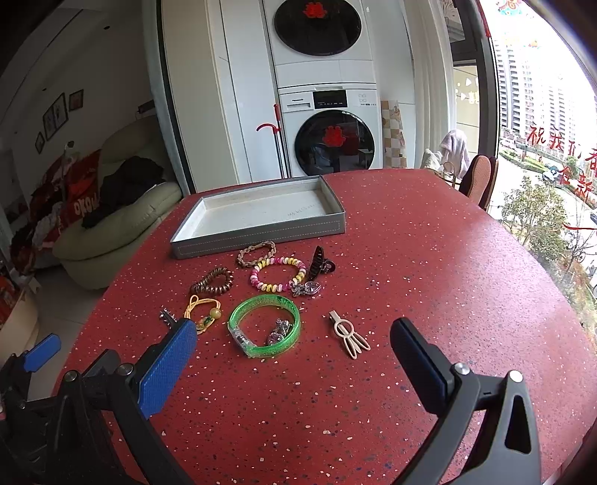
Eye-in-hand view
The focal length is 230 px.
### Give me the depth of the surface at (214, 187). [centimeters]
about 117.0 cm

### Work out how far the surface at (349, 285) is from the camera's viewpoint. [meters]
about 0.264 m

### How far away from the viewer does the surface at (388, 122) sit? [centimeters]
about 119.3 cm

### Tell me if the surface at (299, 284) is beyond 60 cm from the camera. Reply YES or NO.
NO

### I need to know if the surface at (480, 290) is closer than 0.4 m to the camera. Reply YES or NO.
YES

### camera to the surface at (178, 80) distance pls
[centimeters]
about 79.6 cm

